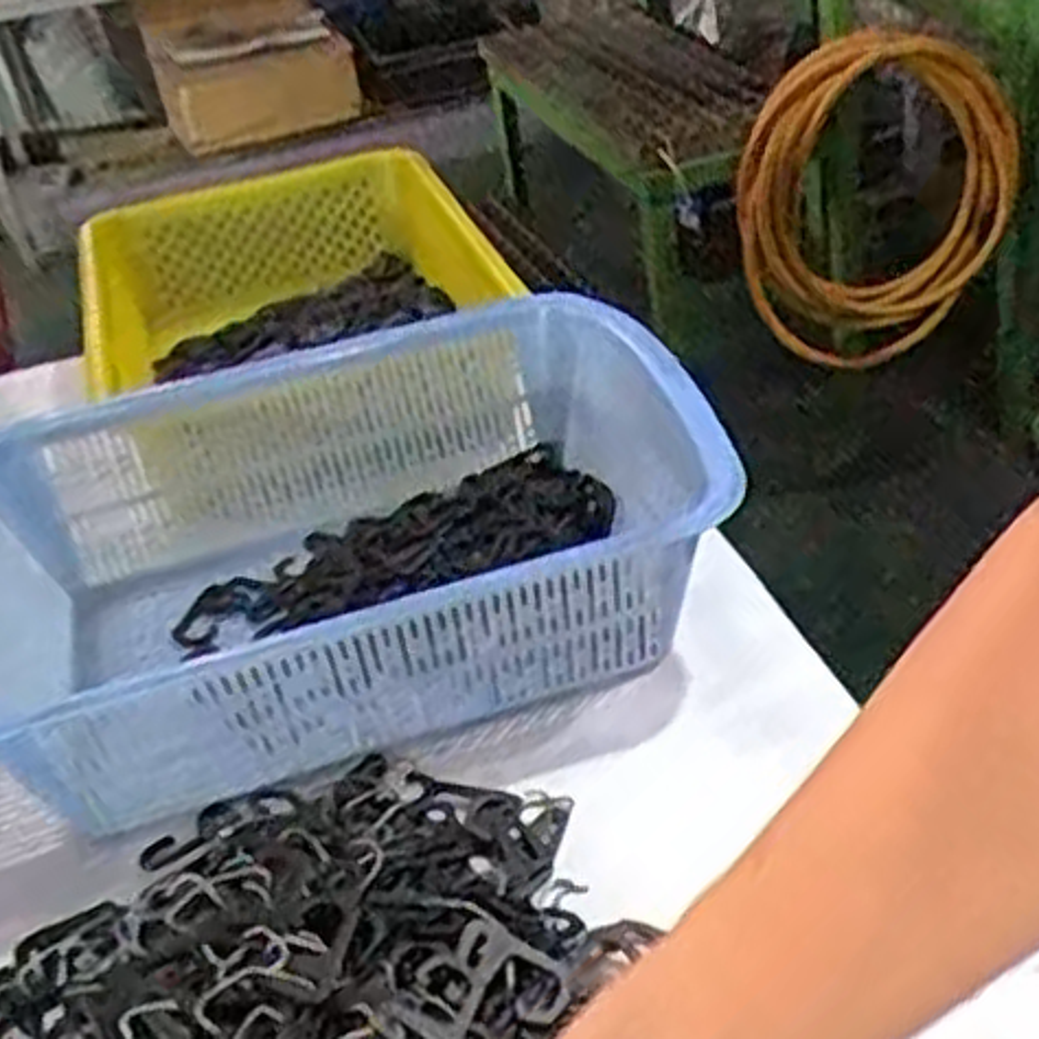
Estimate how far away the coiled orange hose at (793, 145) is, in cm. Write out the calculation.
Opposite edges: (878, 27), (878, 365)
Physical size ≈ 43.0 cm
Size in pixels = 365 − 27 = 338 px
Focal length ≈ 1330 px
Distance from the camera = focal length × physical size / size in pixels = 1330 × 43.0 / 338 = 169.2 cm
